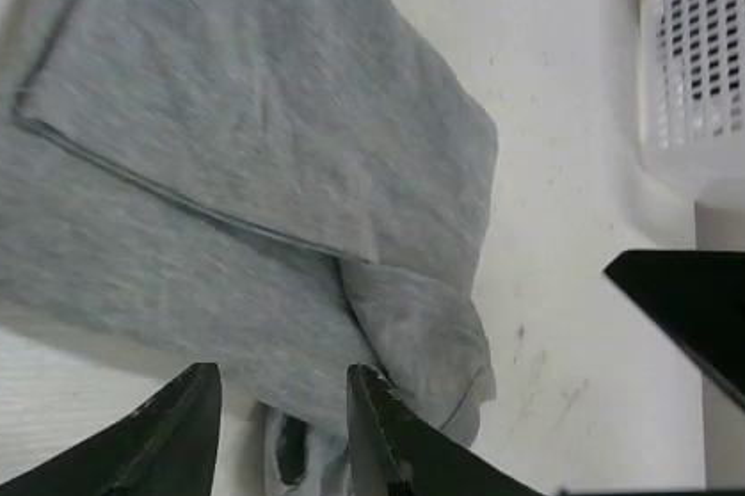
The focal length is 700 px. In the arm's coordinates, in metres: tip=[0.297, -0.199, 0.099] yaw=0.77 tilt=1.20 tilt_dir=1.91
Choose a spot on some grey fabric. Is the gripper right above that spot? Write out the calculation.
Grey fabric: at (221, 160)
Going straight down, the gripper lands at: (76, 384)
Error right in the image ~ 0.038 m
Error up in the image ~ 0.075 m
Image right, in the arm's axes = (cos(yaw), sin(yaw)) = (cos(0.77), sin(0.77)) = (0.718, 0.696)
Image up, in the arm's axes = (-sin(yaw), cos(yaw)) = (-0.696, 0.718)
Move = error right * image right + error up * image up = 0.038 * (0.718, 0.696) + 0.075 * (-0.696, 0.718) = (-0.025, 0.080) m
Goal = tip + move = (0.297, -0.199) + (-0.025, 0.080) = (0.272, -0.119) m
Length of the move = sqrt((-0.025)**2 + 0.080**2) = 0.084 m
Lined up (within 0.02 m)? 0.084 >= 0.02, so no
